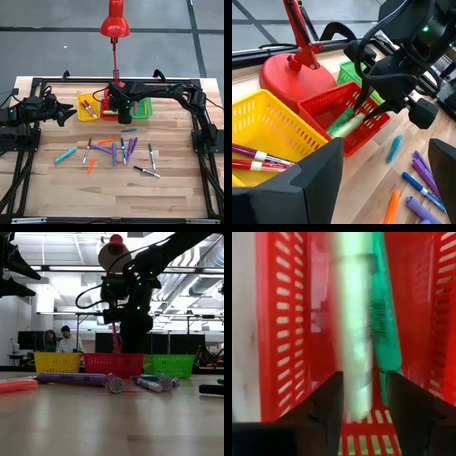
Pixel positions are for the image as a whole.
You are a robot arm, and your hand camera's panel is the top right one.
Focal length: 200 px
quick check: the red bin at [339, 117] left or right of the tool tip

The red bin at [339, 117] is positioned to the gripper's left.

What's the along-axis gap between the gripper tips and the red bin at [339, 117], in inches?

To be level with the red bin at [339, 117], the gripper must still advance 10.5in.

